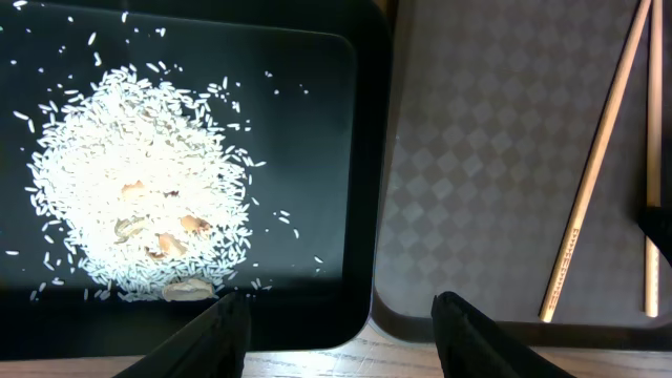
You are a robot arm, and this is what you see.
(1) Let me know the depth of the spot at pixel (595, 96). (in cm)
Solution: 22.9 centimeters
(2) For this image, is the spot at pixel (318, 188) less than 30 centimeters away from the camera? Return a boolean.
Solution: True
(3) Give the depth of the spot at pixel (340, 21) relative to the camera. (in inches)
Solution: 7.3 inches
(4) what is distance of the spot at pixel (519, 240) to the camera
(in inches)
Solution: 9.5 inches
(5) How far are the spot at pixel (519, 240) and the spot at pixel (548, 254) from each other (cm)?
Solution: 2.7 centimeters
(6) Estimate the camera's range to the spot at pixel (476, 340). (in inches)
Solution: 2.7 inches
